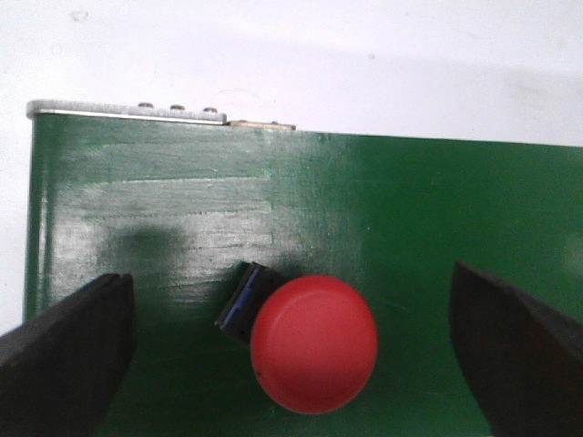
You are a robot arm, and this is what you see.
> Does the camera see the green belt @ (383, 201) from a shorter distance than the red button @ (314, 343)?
no
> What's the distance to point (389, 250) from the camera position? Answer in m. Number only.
0.218
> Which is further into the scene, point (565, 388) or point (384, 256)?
point (384, 256)
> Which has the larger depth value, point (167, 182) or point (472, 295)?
point (167, 182)
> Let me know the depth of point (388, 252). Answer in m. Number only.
0.217
